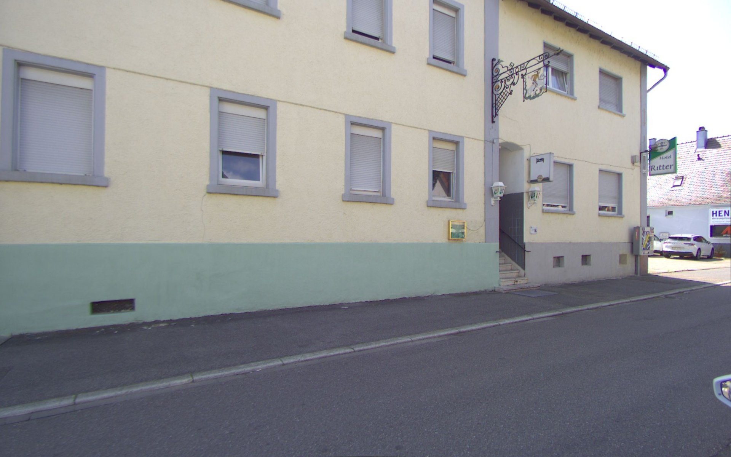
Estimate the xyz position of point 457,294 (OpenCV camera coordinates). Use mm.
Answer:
(2176, 1480, 9109)

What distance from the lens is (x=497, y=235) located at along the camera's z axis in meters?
11.8

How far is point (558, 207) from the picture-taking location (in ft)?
39.9

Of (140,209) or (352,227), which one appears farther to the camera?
(352,227)

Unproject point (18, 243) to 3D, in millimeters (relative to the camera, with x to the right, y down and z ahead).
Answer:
(-4987, 164, 5348)

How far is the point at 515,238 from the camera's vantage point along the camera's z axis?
11302 millimetres

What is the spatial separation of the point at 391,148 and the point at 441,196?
6.42ft

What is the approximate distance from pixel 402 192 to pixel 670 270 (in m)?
13.0

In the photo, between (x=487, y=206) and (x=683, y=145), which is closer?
(x=487, y=206)

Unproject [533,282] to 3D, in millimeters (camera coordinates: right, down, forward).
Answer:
(4754, 1402, 10793)

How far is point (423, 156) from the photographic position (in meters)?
9.12

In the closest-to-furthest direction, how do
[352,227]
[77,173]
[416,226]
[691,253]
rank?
[77,173], [352,227], [416,226], [691,253]

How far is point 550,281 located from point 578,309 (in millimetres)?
3733

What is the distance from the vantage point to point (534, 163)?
35.8ft

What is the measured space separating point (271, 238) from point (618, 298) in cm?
838

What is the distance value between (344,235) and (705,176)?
34.2m

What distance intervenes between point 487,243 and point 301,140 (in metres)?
5.69

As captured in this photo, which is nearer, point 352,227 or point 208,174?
point 208,174

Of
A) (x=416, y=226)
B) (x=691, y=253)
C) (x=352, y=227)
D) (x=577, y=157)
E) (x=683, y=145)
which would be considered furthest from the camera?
(x=683, y=145)

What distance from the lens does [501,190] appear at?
1167 cm

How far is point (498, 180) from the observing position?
10053 millimetres

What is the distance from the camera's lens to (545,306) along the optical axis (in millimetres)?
7896

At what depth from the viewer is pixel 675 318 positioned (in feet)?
22.7
